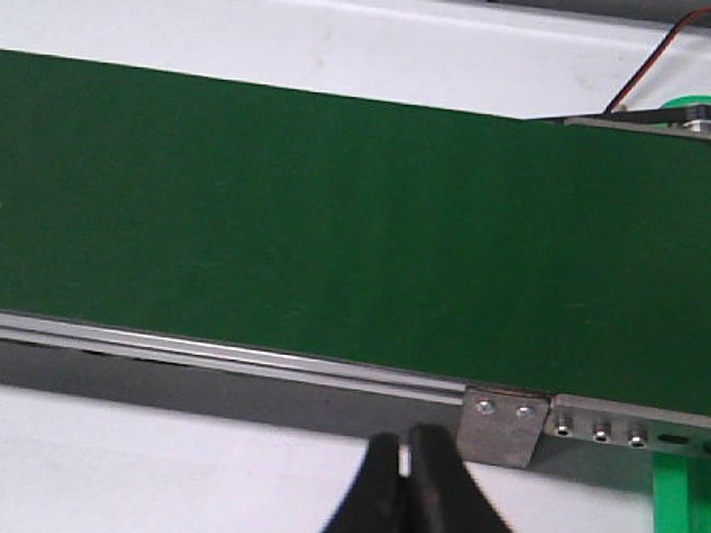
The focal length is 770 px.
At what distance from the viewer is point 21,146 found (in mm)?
364

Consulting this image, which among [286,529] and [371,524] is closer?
[371,524]

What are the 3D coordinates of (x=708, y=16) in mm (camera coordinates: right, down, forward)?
(240, -170, 516)

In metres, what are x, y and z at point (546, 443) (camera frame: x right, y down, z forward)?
(0.088, 0.082, 0.351)

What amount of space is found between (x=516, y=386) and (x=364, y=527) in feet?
0.72

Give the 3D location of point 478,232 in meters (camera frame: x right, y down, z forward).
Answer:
(0.055, -0.015, 0.337)

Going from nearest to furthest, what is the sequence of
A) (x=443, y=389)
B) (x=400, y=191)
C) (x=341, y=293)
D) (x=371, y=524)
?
(x=371, y=524) → (x=443, y=389) → (x=341, y=293) → (x=400, y=191)

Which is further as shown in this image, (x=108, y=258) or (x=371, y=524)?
(x=108, y=258)

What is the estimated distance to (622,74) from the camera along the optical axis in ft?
1.63

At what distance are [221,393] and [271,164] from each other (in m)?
0.11

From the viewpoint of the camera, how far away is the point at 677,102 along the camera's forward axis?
43.4 cm

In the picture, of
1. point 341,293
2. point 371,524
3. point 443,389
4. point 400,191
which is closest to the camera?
point 371,524

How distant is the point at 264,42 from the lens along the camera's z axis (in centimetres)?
51.7

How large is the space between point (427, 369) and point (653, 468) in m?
0.10

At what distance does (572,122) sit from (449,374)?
0.513 ft

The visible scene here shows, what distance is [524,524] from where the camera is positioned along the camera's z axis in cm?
33.0

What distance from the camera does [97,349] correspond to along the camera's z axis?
0.32m

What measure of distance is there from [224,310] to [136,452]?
0.09 meters

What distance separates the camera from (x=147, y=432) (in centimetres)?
35.8

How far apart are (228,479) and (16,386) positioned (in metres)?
0.11

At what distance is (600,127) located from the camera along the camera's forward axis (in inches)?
14.71

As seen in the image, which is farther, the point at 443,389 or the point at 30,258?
the point at 30,258

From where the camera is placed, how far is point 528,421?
0.990ft
